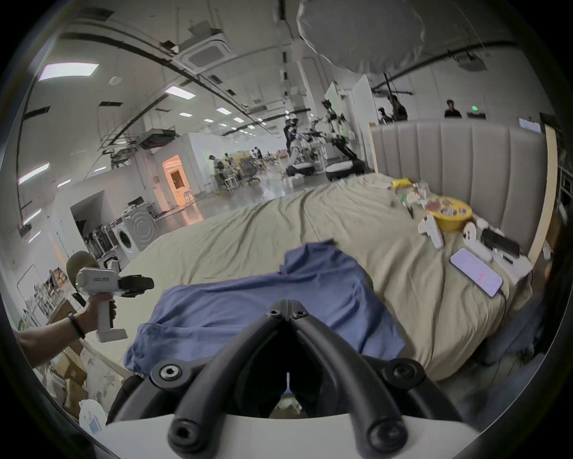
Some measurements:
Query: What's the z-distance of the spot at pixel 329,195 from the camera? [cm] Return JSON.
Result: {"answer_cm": 92.2}
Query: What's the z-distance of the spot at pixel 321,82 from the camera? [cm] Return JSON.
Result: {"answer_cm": 438.5}
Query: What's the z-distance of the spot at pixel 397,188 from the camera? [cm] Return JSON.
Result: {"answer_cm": 74.5}
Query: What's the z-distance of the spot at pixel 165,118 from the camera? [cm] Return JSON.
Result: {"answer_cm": 518.6}
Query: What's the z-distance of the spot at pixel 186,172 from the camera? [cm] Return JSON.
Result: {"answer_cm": 640.4}
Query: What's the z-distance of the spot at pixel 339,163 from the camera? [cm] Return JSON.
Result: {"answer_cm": 279.8}
